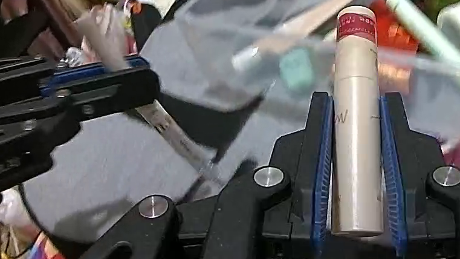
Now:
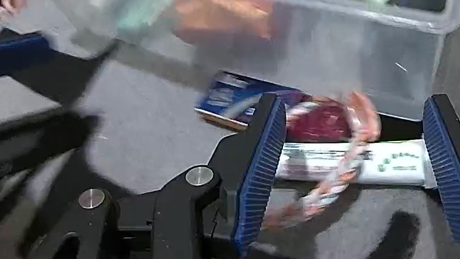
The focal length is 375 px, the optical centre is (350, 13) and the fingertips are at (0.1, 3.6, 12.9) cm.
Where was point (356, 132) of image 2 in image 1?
out of view
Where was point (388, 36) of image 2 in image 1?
out of view
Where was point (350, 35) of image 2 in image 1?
out of view
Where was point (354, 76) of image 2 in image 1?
out of view
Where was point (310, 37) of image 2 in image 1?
[436, 93]
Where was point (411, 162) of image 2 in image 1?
out of view
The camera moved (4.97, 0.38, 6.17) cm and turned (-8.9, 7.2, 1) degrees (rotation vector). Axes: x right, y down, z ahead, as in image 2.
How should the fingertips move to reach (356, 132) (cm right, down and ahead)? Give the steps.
In image 1: out of view, so can't triangulate
Estimated depth ≈ 14.7 cm
Right of the camera ≈ 0.2 cm
Down from the camera ≈ 4.9 cm
From the fingertips = (right, down, depth) - fingertips = (0.2, 4.9, 14.7) - (0.1, 3.6, 12.9) = (0.1, 1.3, 1.8) cm
Between the fingers? maybe
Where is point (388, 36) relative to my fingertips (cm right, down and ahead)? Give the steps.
In image 1: out of view, so can't triangulate
Estimated depth ≈ 11.9 cm
Right of the camera = (x - centre x) * depth / focal length = (388 - 350) * 11.9 / 375 = 1.2 cm
Down from the camera = (y - centre y) * depth / focal length = (36 - 13) * 11.9 / 375 = 0.7 cm
From the fingertips = (right, down, depth) - fingertips = (1.2, 0.7, 11.9) - (0.1, 3.6, 12.9) = (1.1, -2.9, -1.0) cm
Between the fingers? no
